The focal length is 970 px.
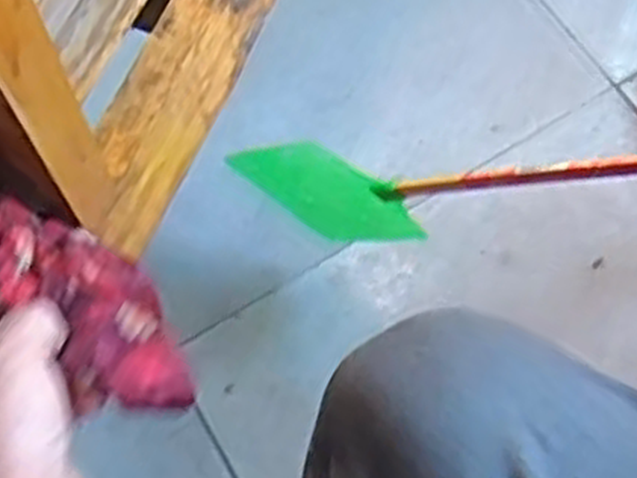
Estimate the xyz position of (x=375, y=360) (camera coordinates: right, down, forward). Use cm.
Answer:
(2.4, 5.0, 40.4)

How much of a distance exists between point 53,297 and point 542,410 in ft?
0.71

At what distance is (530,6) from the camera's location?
955 mm

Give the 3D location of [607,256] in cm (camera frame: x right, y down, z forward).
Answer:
(26.1, 1.6, 86.4)

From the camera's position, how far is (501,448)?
370mm

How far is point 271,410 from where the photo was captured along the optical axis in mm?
821

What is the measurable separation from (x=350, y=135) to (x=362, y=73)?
7.6 cm

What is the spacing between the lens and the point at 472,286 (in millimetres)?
870

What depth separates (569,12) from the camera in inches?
37.56

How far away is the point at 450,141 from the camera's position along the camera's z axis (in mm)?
887

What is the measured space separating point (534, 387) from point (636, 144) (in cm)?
57.1

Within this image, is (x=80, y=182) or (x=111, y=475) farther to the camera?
(x=111, y=475)

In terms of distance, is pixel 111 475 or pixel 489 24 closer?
pixel 111 475

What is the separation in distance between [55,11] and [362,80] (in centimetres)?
44.8

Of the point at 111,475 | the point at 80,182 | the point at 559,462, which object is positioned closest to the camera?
the point at 559,462

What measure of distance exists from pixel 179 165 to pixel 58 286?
203 millimetres

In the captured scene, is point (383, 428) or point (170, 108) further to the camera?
point (170, 108)

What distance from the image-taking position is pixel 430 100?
0.90 meters

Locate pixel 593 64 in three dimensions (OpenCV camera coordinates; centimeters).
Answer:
(27.3, -17.3, 93.9)

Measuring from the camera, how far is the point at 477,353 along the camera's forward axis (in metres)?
0.40

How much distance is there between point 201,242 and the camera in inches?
34.83

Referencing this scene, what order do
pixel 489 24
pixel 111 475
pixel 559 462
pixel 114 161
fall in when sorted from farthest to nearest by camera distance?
pixel 489 24, pixel 111 475, pixel 114 161, pixel 559 462

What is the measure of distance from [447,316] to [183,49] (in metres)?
0.27
